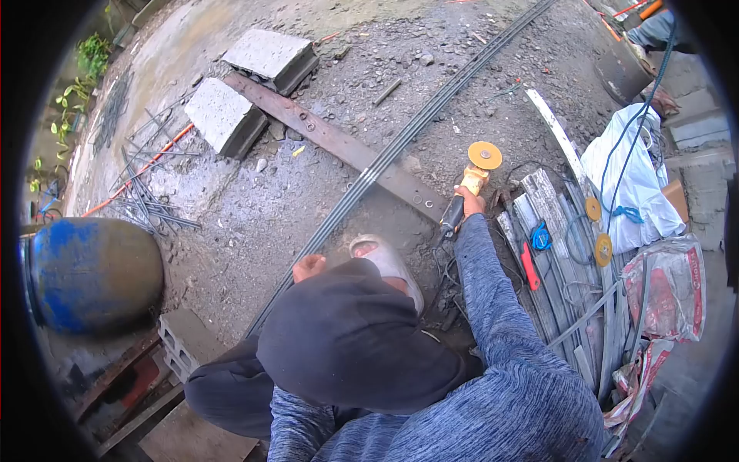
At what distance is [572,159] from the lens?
1.783 ft

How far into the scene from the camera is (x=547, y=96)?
647 mm

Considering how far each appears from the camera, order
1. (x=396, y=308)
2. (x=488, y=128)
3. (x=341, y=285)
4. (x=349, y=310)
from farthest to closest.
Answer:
(x=488, y=128)
(x=396, y=308)
(x=341, y=285)
(x=349, y=310)

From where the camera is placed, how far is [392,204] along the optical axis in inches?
27.33

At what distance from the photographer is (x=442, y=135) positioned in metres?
0.702

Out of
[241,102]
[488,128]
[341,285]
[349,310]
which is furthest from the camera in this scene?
[488,128]

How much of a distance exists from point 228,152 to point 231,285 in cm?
47.8

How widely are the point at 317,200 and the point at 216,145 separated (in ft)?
1.293

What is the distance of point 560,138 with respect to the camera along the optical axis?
1.828ft

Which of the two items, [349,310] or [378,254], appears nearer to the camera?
[349,310]

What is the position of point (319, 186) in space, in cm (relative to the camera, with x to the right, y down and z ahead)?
(-19.9, -14.5, 72.9)

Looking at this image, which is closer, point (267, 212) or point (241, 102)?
point (241, 102)

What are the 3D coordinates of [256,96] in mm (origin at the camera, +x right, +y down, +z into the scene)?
(-446, -483, 650)

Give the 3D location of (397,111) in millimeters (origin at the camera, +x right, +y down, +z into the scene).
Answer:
(50, -396, 703)

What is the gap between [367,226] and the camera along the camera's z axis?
0.705 metres

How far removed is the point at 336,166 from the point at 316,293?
604 mm

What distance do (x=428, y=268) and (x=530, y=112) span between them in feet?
2.278

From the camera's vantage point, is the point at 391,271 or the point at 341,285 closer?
the point at 341,285

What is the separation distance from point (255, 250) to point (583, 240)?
1127mm

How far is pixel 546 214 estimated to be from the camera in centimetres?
59.6

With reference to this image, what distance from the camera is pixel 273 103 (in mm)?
654

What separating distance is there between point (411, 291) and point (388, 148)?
0.408 m

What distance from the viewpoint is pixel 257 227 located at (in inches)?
28.92
